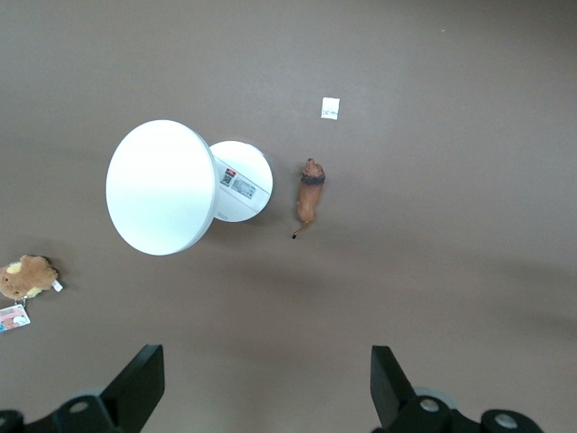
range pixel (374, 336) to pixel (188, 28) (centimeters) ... 56
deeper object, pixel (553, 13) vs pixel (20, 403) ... pixel (20, 403)
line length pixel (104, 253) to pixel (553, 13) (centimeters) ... 76
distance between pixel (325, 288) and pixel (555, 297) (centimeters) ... 39
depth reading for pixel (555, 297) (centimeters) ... 58
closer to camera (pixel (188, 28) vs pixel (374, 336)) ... pixel (188, 28)
